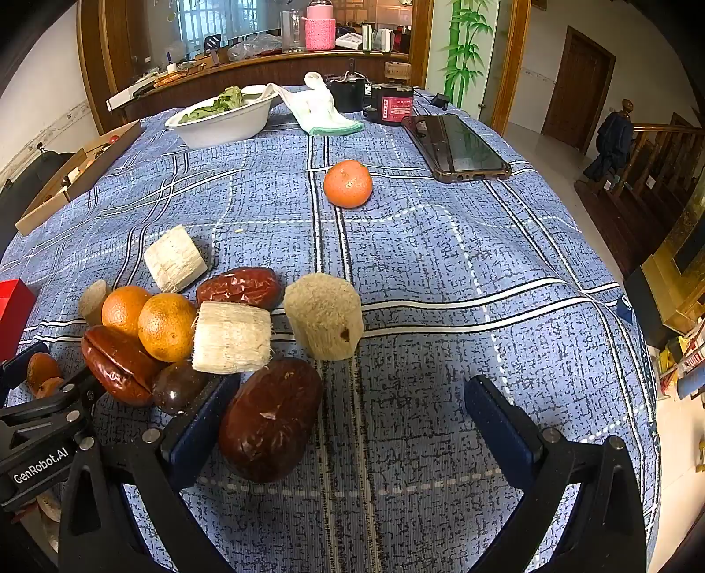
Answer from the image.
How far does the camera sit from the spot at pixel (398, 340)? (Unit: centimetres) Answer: about 12.5 centimeters
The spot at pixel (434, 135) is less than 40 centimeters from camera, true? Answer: yep
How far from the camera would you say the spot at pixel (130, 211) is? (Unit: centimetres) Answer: about 19.6 centimeters
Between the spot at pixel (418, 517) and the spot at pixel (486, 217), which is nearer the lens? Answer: the spot at pixel (418, 517)
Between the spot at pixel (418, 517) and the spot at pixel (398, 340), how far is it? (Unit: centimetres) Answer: about 8.2 centimeters
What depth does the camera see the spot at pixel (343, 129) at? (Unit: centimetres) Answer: about 26.1 centimeters
